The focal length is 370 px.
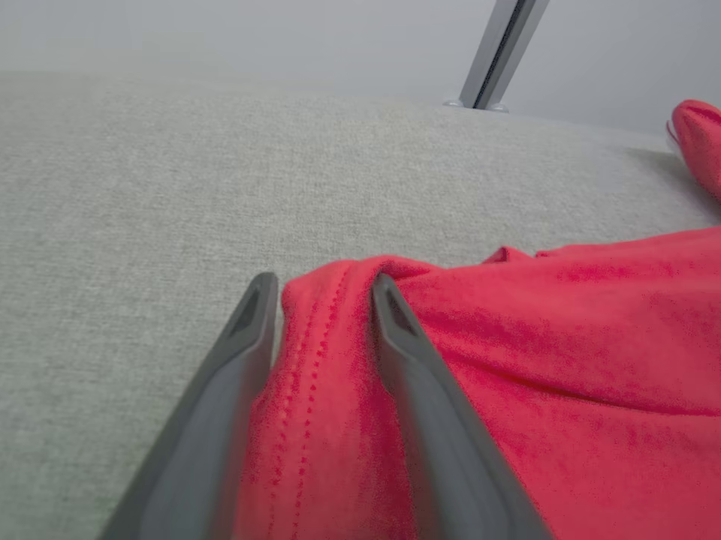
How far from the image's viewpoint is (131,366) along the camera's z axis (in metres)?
0.118

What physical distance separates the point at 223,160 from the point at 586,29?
1.888ft

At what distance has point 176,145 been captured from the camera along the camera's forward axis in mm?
203

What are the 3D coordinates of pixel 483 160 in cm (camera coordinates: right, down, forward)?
(7.7, -6.9, 23.5)

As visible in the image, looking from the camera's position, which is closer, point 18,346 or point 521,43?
point 18,346

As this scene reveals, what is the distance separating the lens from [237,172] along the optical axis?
19.3cm

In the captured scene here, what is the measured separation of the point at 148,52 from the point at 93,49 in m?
0.077

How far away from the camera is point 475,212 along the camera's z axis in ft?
0.646

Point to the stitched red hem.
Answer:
(312,391)

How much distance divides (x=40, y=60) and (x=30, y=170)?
490 mm

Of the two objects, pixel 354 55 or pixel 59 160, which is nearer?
pixel 59 160

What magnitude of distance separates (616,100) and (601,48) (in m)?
0.103

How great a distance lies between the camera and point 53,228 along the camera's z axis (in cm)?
15.0

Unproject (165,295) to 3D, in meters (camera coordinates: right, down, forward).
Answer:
(-0.075, 0.010, 0.137)

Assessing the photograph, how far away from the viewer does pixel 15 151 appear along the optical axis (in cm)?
18.2

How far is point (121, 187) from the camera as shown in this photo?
17.3 cm

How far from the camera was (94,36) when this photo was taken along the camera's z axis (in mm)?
462

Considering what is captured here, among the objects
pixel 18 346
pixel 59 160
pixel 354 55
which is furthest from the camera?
pixel 354 55
